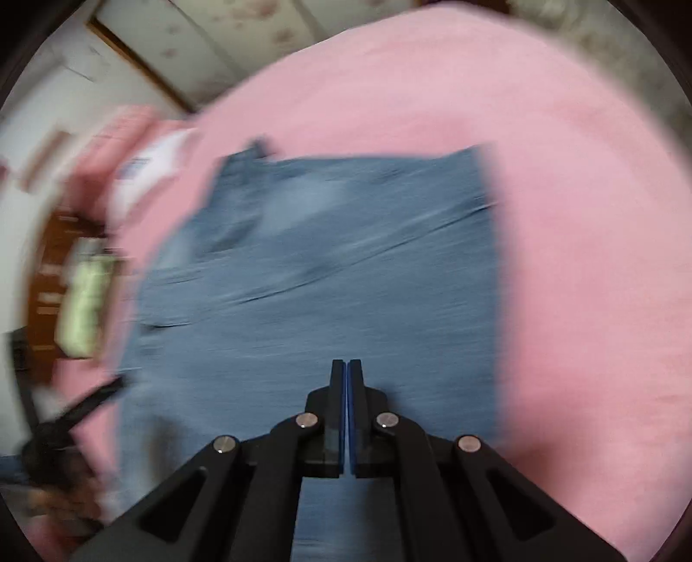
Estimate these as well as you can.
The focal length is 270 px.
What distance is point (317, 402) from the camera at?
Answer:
Around 92 millimetres.
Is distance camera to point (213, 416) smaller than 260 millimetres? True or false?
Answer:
True.
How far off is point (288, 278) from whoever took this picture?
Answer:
Point (288, 278) sits about 220 millimetres away.
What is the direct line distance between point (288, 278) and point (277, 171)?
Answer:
Best guess: 157 millimetres.
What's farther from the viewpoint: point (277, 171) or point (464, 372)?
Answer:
It would be point (277, 171).
